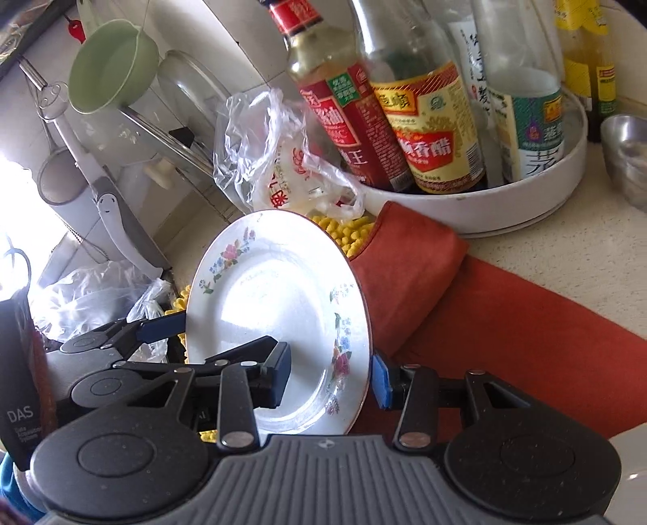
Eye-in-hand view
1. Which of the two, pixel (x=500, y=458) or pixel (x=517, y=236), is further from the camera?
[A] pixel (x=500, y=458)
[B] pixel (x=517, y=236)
B
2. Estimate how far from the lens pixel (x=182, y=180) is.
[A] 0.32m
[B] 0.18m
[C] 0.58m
C
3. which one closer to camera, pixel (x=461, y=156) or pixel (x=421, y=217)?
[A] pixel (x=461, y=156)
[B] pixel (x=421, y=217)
A
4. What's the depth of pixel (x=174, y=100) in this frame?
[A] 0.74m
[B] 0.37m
B
